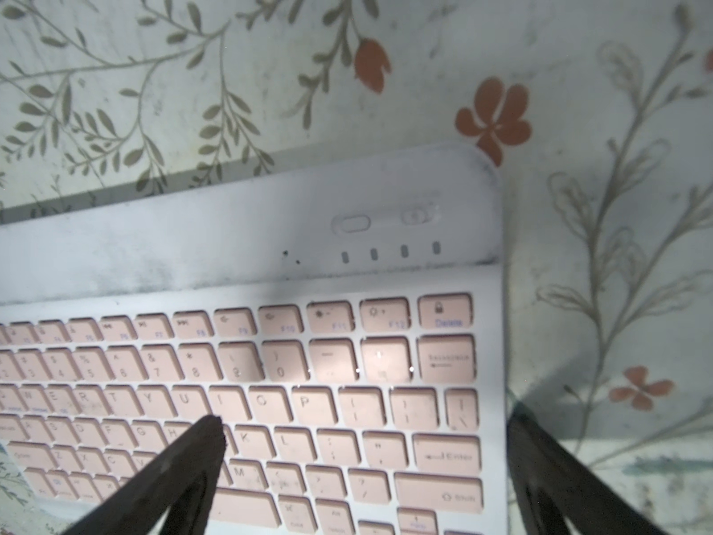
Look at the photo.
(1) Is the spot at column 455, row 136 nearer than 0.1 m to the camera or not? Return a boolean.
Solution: True
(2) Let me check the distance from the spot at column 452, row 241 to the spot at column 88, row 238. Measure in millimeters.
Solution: Roughly 120 mm.
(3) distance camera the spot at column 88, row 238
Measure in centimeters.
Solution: Roughly 11 cm.
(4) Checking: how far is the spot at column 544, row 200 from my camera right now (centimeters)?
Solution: Roughly 7 cm.
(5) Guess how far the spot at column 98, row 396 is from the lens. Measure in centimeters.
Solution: Roughly 13 cm.
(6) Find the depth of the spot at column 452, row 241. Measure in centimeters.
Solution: Roughly 8 cm.
